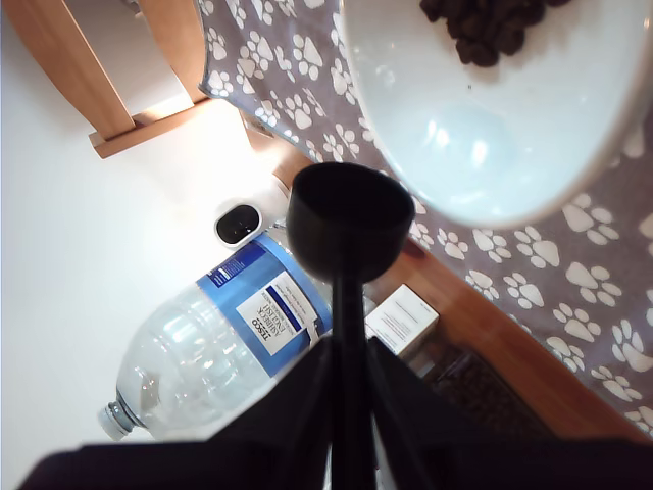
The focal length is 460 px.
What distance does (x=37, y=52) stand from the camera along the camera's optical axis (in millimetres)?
523

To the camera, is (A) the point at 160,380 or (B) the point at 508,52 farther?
(A) the point at 160,380

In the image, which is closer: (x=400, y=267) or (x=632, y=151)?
(x=632, y=151)

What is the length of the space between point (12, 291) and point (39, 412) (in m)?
0.21

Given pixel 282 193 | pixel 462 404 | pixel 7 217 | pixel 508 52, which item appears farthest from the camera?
pixel 7 217

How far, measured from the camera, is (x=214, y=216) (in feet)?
2.10

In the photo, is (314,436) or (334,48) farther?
(334,48)

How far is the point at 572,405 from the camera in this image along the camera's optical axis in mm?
390

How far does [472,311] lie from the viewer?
1.396ft

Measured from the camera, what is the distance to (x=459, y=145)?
176mm

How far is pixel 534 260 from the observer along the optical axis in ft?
0.98

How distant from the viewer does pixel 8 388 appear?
78.0 centimetres

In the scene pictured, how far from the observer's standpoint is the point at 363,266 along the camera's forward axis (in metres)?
0.16

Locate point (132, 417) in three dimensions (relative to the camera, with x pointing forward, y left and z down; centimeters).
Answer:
(53.4, 23.2, 19.1)

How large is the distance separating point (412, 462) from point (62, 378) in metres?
0.88

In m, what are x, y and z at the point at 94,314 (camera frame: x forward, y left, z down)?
(0.808, 0.417, 0.112)

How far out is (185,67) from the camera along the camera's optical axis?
0.63 m

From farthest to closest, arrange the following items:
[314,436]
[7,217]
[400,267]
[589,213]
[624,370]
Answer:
[7,217]
[400,267]
[624,370]
[589,213]
[314,436]

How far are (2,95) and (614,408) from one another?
91.0 centimetres

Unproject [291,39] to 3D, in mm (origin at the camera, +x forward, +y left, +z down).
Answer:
(364, 33, -166)

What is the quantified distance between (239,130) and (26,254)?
0.43 meters

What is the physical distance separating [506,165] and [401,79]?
0.06 m

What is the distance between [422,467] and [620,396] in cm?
30.7
